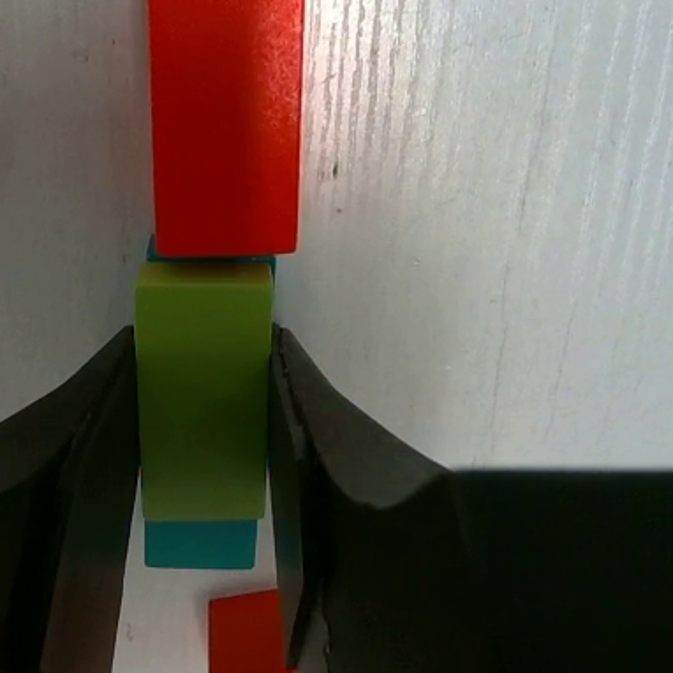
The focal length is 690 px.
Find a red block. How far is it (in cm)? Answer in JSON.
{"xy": [226, 2], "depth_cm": 10.6}
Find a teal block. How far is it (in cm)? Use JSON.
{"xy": [214, 547], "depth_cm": 14.8}
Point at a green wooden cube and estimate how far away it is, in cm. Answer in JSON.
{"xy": [203, 314], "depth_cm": 12.2}
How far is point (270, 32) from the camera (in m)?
0.108
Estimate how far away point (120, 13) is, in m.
0.129
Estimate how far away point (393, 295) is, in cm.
15.0
